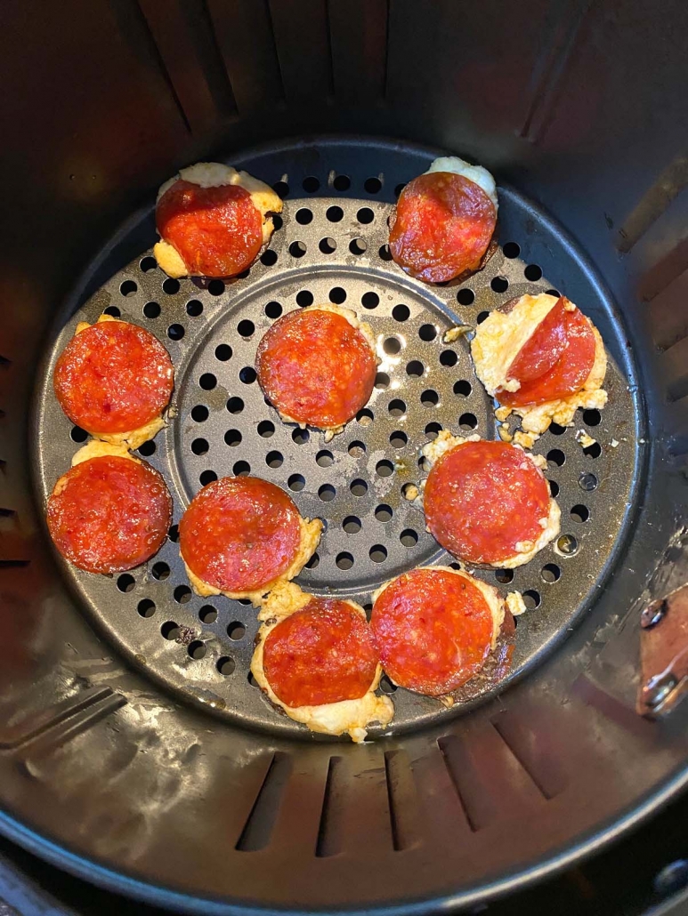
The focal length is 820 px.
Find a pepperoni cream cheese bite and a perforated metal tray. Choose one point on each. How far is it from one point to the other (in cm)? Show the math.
Pepperoni cream cheese bite: at (320, 663), depth ≈ 26.5 cm
Perforated metal tray: at (368, 441), depth ≈ 28.3 cm
Difference in the image plane ≈ 7.4 cm
Depth difference = 28.3 − 26.5 = 1.8 cm
Distance = √(difference in the image plane² + depth difference²) = √(7.4² + 1.8²) = 7.6 cm
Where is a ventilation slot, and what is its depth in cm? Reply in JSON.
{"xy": [329, 815], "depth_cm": 23.8}
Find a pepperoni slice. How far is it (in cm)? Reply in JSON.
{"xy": [432, 630], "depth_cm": 26.3}
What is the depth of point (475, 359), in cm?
27.8
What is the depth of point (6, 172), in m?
0.255
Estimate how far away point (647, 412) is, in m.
0.278
